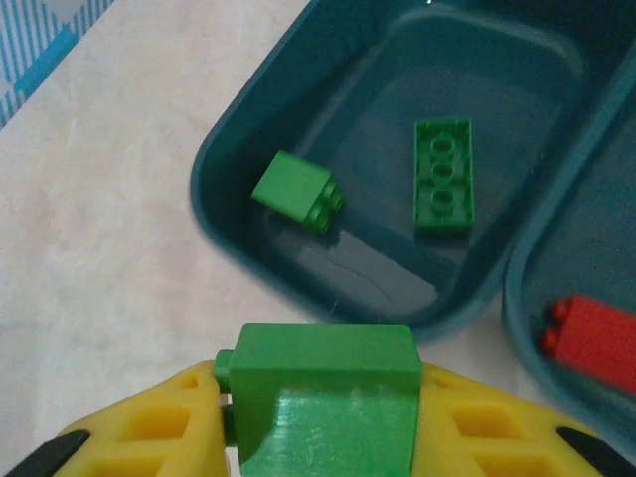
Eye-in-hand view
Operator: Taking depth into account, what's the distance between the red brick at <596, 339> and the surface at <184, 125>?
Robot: 30.3 centimetres
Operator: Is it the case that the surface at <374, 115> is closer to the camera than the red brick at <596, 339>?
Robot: no
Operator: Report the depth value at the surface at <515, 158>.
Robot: 23.4 centimetres
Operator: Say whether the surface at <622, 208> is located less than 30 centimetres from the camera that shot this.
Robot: yes
